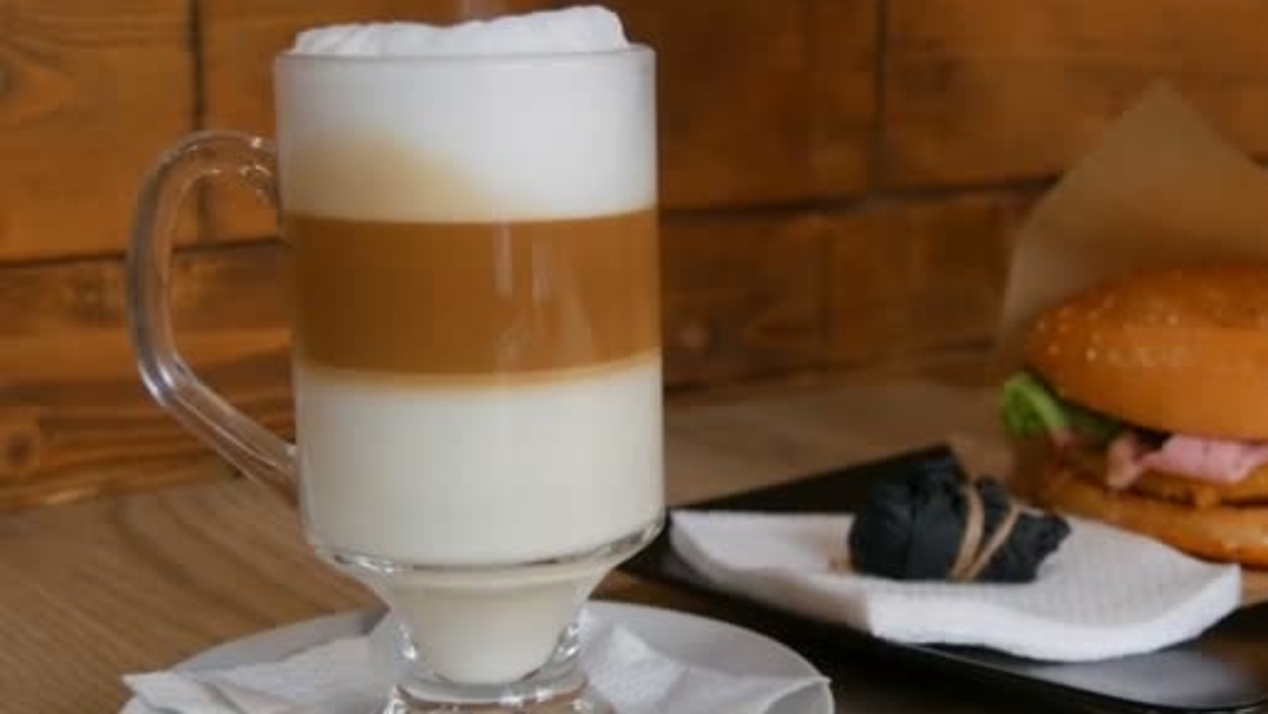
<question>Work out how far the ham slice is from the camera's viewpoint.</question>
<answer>74.2 cm, roughly.</answer>
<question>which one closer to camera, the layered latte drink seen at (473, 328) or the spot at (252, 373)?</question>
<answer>The layered latte drink seen at (473, 328) is closer to the camera.</answer>
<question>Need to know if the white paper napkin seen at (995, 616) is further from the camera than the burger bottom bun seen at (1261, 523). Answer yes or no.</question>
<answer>No.</answer>
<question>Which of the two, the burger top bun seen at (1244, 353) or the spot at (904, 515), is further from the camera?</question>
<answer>Probably the burger top bun seen at (1244, 353).</answer>
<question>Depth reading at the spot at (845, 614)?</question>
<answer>It's about 61.5 cm away.</answer>
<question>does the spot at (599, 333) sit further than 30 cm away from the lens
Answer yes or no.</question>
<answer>Yes.</answer>
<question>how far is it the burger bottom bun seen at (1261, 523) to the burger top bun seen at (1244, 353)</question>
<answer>Looks like 4.7 cm.</answer>
